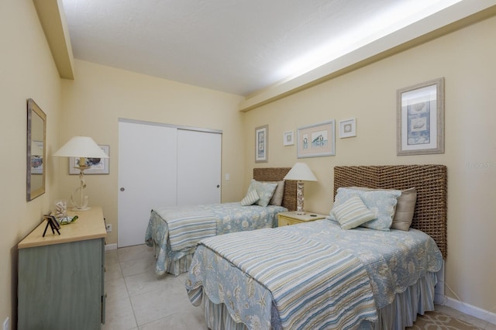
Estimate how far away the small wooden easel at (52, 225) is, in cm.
159.9
